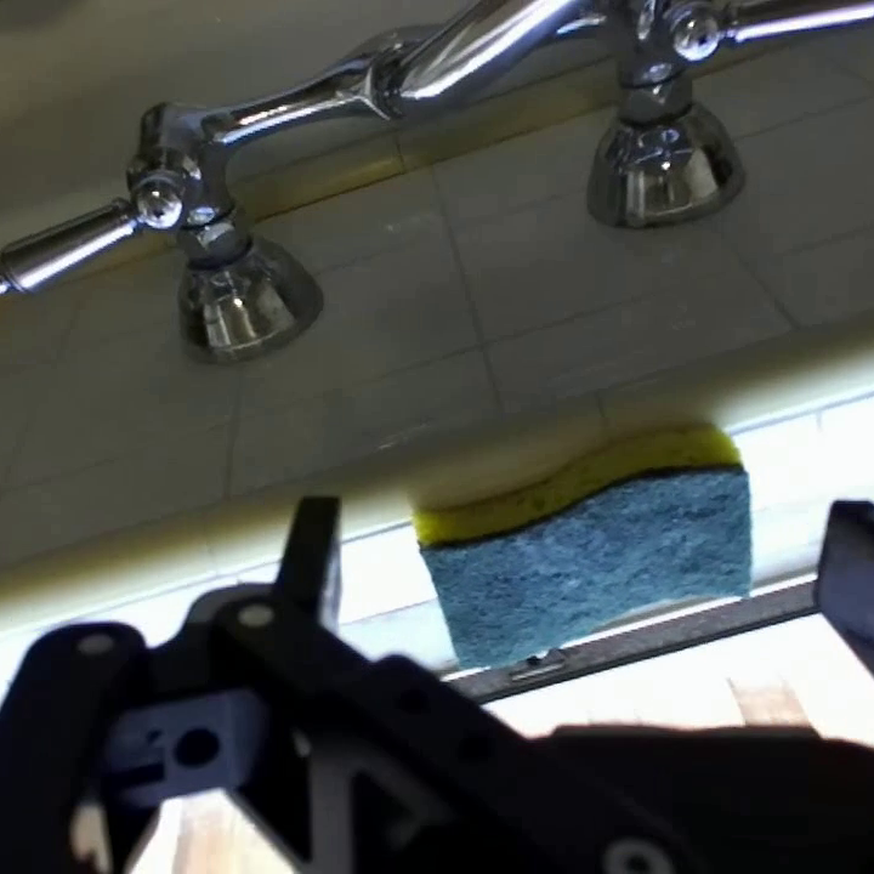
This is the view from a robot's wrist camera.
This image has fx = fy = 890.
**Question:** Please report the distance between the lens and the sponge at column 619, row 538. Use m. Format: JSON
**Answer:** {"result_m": 0.307}

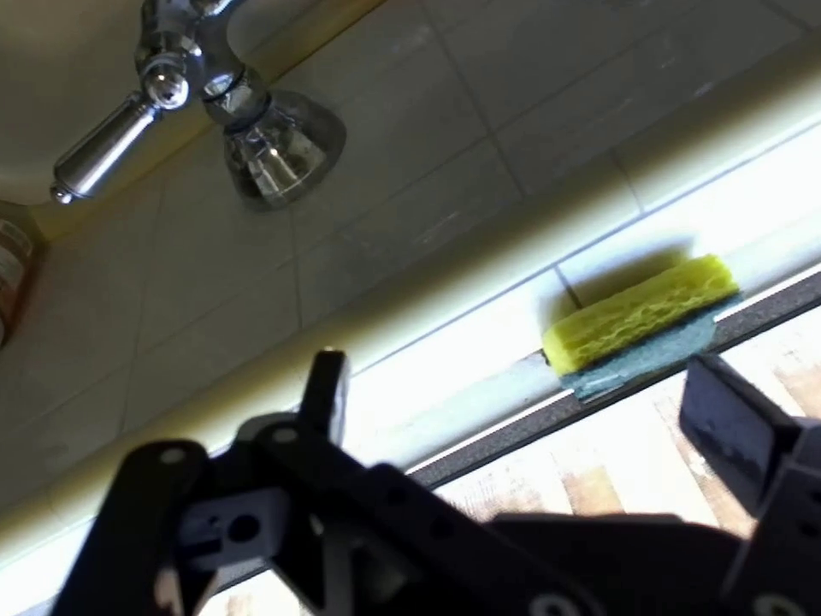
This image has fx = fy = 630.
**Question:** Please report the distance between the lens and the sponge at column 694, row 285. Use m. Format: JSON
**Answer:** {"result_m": 0.233}

